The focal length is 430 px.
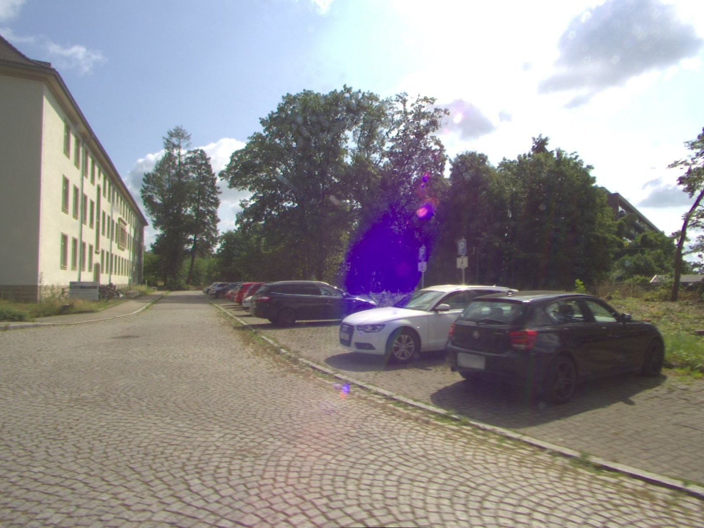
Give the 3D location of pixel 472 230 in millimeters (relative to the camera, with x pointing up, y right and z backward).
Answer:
(4239, 16047, -56463)

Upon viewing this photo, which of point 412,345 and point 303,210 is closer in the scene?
point 412,345

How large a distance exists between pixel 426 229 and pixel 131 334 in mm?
48898

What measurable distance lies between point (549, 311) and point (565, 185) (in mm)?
44927

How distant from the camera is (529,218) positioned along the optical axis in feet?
154

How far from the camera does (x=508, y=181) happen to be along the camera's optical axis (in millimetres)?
46626

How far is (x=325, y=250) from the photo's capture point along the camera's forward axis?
185 feet

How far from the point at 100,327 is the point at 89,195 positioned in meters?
25.7

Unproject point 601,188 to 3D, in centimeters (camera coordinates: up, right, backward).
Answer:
(822, 2805, -4692)

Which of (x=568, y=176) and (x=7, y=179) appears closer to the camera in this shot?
(x=7, y=179)

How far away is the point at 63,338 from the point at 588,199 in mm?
49807

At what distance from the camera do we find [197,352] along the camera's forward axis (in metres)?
9.33

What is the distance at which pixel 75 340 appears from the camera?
11.3m

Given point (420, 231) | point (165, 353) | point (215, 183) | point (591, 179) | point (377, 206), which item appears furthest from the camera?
point (215, 183)

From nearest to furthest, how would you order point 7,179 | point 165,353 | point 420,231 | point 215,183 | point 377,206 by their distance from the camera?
point 165,353, point 7,179, point 377,206, point 420,231, point 215,183

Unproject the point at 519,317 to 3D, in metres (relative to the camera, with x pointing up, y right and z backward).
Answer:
(-0.74, 2.42, -6.05)

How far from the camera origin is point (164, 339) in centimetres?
1157

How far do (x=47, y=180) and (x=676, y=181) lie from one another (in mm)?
48368

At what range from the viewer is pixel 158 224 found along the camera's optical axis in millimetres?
81057

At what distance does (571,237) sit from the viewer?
146 feet

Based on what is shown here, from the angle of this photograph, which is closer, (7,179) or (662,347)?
(662,347)

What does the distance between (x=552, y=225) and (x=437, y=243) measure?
21.6 meters

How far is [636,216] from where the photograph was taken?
241ft
